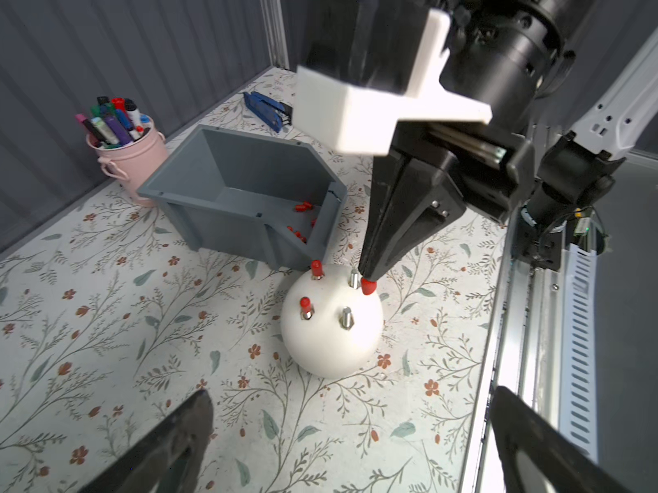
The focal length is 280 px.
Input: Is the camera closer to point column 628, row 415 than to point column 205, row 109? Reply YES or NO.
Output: YES.
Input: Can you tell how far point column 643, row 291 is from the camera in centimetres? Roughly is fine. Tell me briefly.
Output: Close to 39 cm.
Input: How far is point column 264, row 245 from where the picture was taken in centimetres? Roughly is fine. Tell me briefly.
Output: 38 cm.
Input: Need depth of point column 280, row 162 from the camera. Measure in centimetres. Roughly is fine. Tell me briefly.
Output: Roughly 45 cm from the viewpoint.
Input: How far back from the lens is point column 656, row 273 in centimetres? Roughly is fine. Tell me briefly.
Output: Its depth is about 40 cm.
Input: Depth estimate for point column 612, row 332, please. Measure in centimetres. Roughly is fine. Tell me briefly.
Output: Approximately 36 cm.
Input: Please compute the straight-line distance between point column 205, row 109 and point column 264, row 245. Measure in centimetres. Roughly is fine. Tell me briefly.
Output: Around 52 cm, point to point.
